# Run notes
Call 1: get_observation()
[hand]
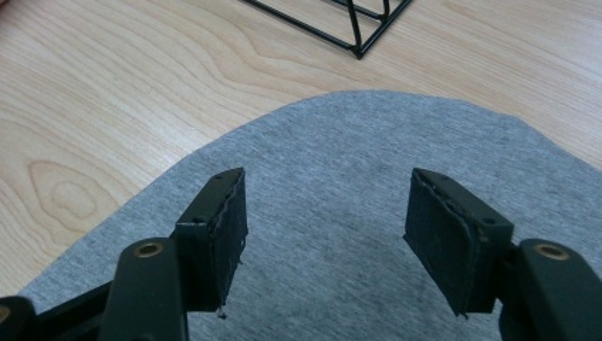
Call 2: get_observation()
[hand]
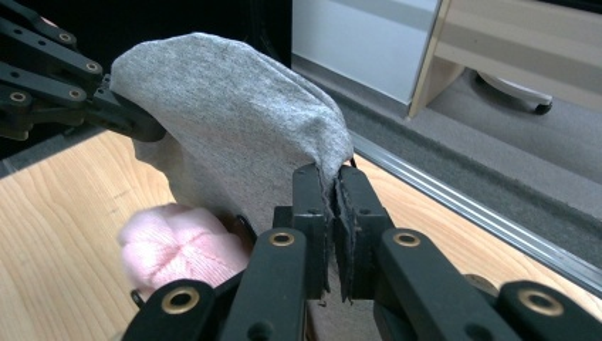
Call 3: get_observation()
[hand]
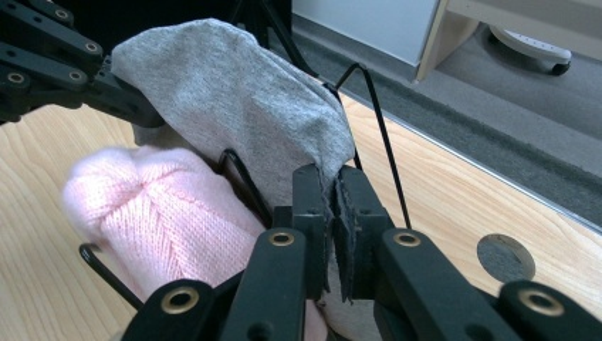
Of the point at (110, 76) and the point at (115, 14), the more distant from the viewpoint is the point at (115, 14).
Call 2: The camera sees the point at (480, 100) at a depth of 1556 millimetres.
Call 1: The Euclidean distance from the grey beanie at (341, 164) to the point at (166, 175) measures 77 millimetres.
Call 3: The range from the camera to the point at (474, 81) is 1375 millimetres.
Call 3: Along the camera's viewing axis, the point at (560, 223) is 303 millimetres out.
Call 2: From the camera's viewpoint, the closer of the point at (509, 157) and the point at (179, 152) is the point at (179, 152).
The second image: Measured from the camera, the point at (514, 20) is 1004 millimetres away.
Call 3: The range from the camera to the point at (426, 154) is 361 millimetres.
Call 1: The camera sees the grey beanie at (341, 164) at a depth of 141 millimetres.
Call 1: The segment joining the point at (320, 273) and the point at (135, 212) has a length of 80 millimetres.
